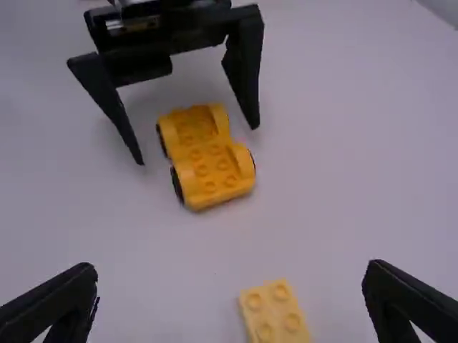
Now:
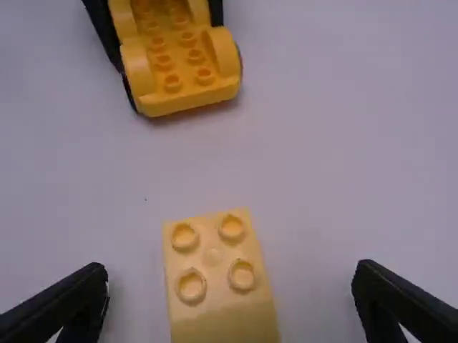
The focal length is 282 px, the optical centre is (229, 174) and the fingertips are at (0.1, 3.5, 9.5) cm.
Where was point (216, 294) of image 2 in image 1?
[279, 335]
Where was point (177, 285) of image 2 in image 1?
[257, 332]
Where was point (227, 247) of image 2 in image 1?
[280, 305]
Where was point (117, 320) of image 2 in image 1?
out of view
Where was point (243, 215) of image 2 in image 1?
[285, 284]
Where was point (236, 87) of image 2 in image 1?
[252, 184]
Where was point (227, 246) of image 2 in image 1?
[279, 305]
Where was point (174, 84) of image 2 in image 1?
[211, 187]
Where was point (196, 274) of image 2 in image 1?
[267, 324]
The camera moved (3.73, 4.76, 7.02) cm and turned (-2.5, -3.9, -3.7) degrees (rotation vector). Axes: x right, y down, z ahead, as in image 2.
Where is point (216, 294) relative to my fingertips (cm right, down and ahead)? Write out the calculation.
Match in image 1: (279, 335)
Lens distortion: small
With the camera's turn undone = (279, 335) rotated by (2.5, 3.9, 3.7) degrees = (288, 324)
Shift in x = 288 - 216 = 72 px
Pixels from centre = 288 - 229 = 59 px
Depth = (focal length · move right - pixels from centre · move ahead) / shift = (282 · 3.73 - 59 · 7.02) / 72 = (1051.86 - 414.18) / 72 = 637.68 / 72 = 8.9 cm
Right of the camera = (x - centre x) · depth / focal length = (216 - 229) · 8.9 / 282 = -0.4 cm
Down from the camera = (y - centre y) · depth / focal length = (294 - 174) · 8.9 / 282 = 3.8 cm
Offset = (right, down, depth) - fingertips = (-0.4, 3.8, 8.9) - (0.1, 3.5, 9.5) = (-0.5, 0.3, -0.6) cm
Between the fingers? yes
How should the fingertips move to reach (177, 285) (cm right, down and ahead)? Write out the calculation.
Match in image 1: (257, 332)
Lens distortion: small
With the camera's turn undone = (257, 332) rotated by (2.5, 3.9, 3.7) degrees = (266, 319)
Shift in x = 266 - 177 = 89 px
Pixels from centre = 266 - 229 = 37 px
Depth = (focal length · move right - pixels from centre · move ahead) / shift = (282 · 3.73 - 37 · 7.02) / 89 = (1051.86 - 259.74) / 89 = 792.12 / 89 = 8.9 cm
Right of the camera = (x - centre x) · depth / focal length = (177 - 229) · 8.9 / 282 = -1.6 cm
Down from the camera = (y - centre y) · depth / focal length = (285 - 174) · 8.9 / 282 = 3.5 cm
Offset = (right, down, depth) - fingertips = (-1.6, 3.5, 8.9) - (0.1, 3.5, 9.5) = (-1.7, 0.0, -0.6) cm
Between the fingers? yes
